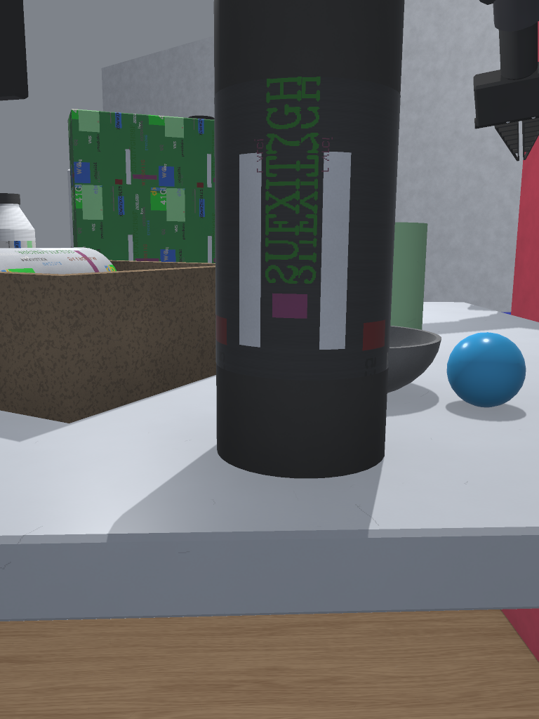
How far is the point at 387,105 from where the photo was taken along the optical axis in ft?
0.786

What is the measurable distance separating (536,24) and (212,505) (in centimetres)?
83.3

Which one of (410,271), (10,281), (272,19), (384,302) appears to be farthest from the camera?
(410,271)

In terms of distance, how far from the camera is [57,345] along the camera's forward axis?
32.0cm

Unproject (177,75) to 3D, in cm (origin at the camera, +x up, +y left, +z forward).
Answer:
(221.6, 71.5, 495.3)

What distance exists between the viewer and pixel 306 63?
0.735 ft

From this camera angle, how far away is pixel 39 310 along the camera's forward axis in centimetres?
32.2

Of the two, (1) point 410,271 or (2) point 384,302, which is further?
(1) point 410,271

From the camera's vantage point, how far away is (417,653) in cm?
161.0

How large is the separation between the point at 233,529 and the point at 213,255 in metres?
0.480

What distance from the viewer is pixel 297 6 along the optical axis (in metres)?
0.221

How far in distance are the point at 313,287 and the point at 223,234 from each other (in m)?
0.045

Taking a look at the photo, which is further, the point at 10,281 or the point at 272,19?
the point at 10,281

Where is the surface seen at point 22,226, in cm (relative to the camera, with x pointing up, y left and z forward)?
(17.4, 32.4, 83.2)

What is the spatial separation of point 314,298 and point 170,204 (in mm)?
430

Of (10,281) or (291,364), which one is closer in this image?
(291,364)

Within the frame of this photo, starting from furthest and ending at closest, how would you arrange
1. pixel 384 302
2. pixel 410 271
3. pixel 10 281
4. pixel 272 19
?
pixel 410 271 > pixel 10 281 > pixel 384 302 > pixel 272 19

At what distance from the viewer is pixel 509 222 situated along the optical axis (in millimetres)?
3435

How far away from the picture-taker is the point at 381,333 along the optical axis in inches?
10.13

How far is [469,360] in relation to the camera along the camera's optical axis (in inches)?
13.67

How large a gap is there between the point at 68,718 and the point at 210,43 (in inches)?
178.69

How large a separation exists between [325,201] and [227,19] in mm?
78

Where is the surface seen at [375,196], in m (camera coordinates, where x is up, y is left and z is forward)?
(0.062, -0.040, 0.242)
